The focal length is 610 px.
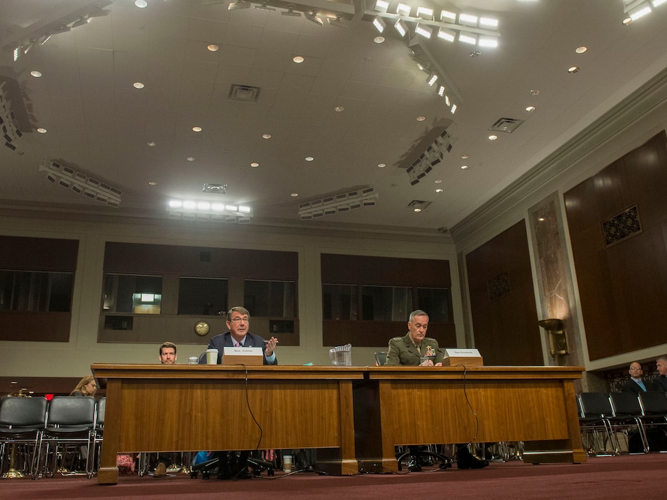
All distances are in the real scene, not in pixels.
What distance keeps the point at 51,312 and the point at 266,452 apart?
6.54m

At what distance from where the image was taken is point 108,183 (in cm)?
1139

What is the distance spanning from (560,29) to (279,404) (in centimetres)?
579

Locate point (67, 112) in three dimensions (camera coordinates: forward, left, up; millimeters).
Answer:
(8854, 3820, 1970)

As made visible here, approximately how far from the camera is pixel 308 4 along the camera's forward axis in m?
6.37

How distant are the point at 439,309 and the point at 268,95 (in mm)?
7375

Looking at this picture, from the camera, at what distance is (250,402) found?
13.5ft

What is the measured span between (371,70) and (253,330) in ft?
21.5

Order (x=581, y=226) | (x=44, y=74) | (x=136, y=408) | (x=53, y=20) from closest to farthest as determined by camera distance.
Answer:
(x=136, y=408)
(x=53, y=20)
(x=44, y=74)
(x=581, y=226)

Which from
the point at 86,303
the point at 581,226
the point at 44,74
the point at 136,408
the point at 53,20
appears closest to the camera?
the point at 136,408

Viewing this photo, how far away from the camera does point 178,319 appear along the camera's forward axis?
1240cm

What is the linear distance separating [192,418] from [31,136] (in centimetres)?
725

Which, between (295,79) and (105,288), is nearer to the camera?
(295,79)

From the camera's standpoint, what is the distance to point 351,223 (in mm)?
13659

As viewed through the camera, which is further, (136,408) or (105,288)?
(105,288)

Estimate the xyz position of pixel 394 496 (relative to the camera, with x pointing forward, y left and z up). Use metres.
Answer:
(2.22, -0.22, -0.90)

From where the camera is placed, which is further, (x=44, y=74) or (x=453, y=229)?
(x=453, y=229)

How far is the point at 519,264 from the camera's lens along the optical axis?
38.7 feet

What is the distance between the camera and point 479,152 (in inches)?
411

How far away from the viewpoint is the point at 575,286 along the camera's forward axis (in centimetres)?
1022

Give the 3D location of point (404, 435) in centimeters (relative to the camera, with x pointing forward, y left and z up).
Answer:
(428, -50, -130)

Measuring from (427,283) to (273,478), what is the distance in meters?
10.2

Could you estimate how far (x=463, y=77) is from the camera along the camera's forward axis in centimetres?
820
